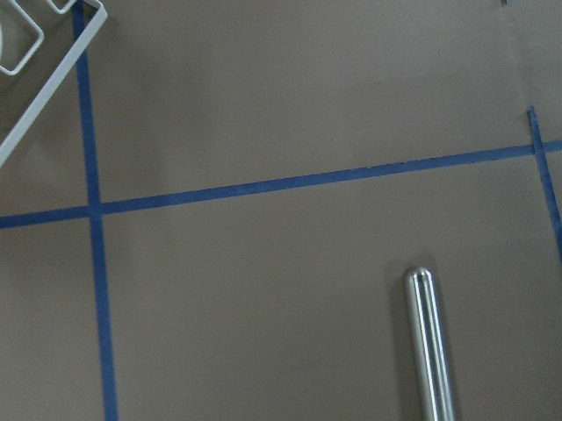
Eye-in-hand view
What depth does the camera see the point at column 146, row 382 at? A rough figure will do.
About 286 millimetres

Estimate the camera's range to the point at column 525, row 316. A rough figure will do.
About 327 millimetres

From the point at column 146, row 382, how far is the point at column 440, row 126? A rough figure will do.
About 295 millimetres

What's the range from the camera to the point at column 399, row 182? A rough figure will do.
About 320 millimetres

i need the depth for the point at column 457, row 247
A rough figure will do.
About 322 millimetres

From where this photo was taken, how far away is the point at column 440, row 126? A rough figure will do.
About 328 millimetres

